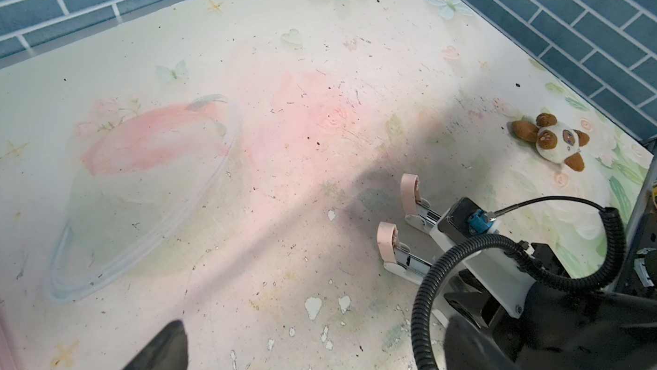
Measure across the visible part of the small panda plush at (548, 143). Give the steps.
Real size ~ 5.6 cm
Opposite edges: (542, 156), (560, 123)
Size in pixels = sqrt((560 - 542)**2 + (156 - 123)**2) = 38 px
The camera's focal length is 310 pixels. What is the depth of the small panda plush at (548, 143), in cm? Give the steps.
Depth = focal length * real size / size in pixels = 310 * 5.6 / 38 = 45.7 cm
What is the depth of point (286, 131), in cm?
43.5
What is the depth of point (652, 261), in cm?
41.9
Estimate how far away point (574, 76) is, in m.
0.65
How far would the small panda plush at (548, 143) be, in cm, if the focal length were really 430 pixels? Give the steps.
Depth = focal length * real size / size in pixels = 430 * 5.6 / 38 = 63.4 cm
